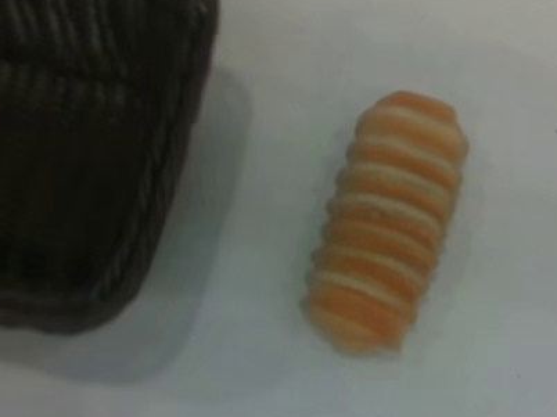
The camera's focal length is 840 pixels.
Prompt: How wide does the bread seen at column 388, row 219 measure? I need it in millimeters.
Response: 62 mm

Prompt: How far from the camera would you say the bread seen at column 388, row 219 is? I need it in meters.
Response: 0.420 m

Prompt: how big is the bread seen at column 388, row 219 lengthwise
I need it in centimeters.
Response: 14.3 cm

